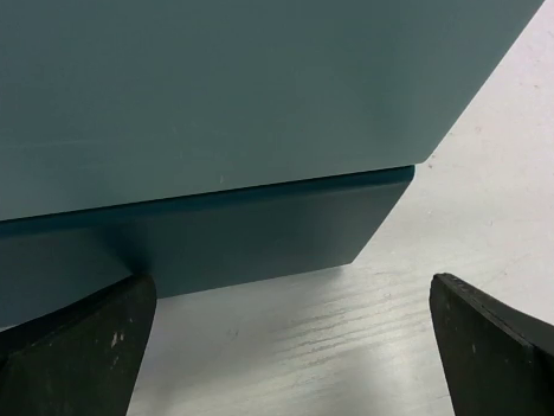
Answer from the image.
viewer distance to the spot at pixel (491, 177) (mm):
226
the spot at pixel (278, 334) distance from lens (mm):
181
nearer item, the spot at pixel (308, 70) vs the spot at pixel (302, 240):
spot at pixel (308, 70)
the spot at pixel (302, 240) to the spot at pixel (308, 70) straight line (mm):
79
